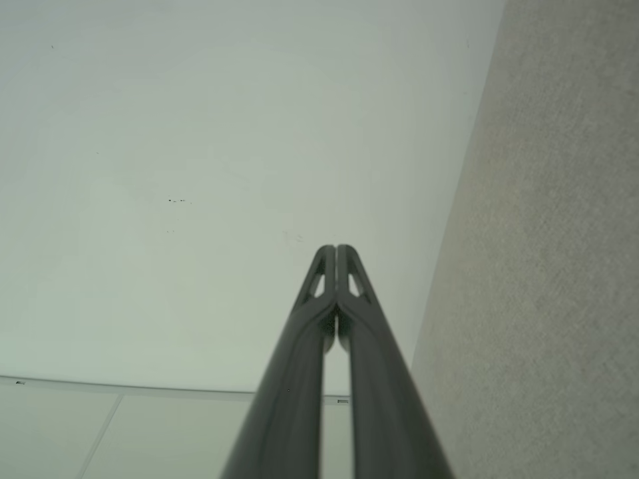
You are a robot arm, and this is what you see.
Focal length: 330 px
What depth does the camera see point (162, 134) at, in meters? 0.599
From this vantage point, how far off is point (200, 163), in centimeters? 62.8
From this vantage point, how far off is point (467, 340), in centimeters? 33.7
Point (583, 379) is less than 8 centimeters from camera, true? no
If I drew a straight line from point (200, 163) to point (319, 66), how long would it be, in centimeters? 28.6
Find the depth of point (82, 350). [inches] 40.9
